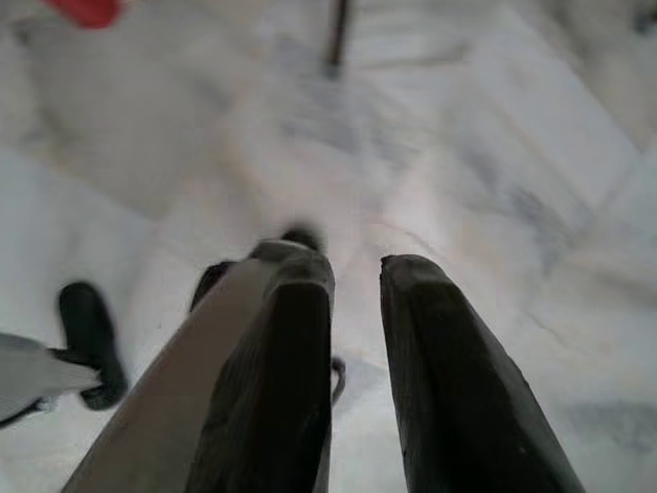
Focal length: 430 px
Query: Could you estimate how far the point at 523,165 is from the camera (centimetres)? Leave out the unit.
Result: 66.1
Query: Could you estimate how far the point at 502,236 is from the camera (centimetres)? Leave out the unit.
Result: 66.9
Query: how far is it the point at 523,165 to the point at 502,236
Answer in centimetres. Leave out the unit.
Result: 11.5
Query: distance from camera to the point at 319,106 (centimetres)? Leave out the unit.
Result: 63.3
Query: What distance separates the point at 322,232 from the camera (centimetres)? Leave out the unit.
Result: 65.1
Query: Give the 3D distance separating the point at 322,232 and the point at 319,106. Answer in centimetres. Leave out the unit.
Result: 19.2
